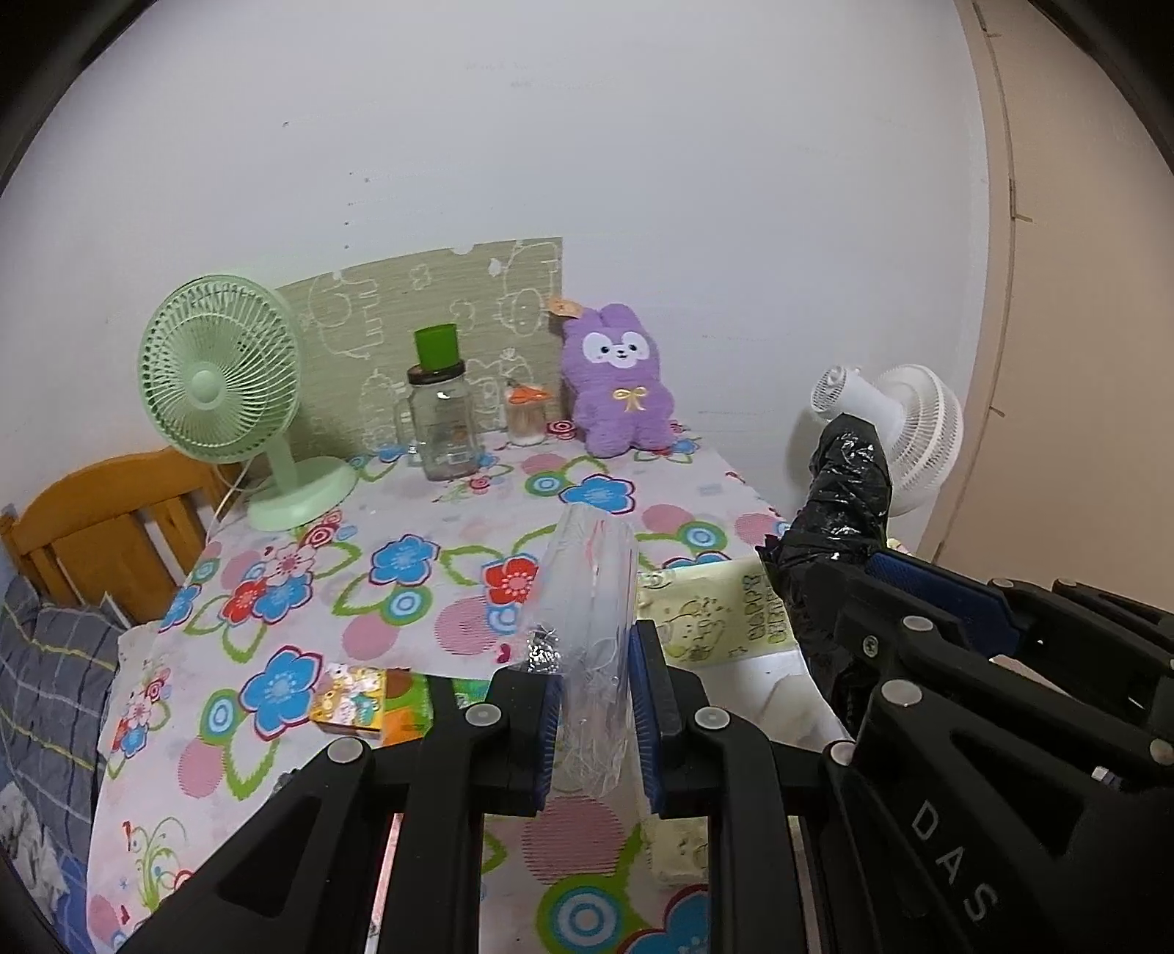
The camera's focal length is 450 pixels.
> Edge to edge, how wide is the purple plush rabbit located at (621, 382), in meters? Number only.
0.135
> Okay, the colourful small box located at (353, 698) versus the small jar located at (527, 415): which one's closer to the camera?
colourful small box
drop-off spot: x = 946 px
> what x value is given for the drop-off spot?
946 px
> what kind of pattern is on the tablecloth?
colourful flowers and circles
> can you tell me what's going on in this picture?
a black gripper is holding a clear plastic bag over a table with a patterned cloth, with a fan, a jar and a plush toy further back.
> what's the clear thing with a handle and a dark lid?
it's a glass mason-style jar with a handle.
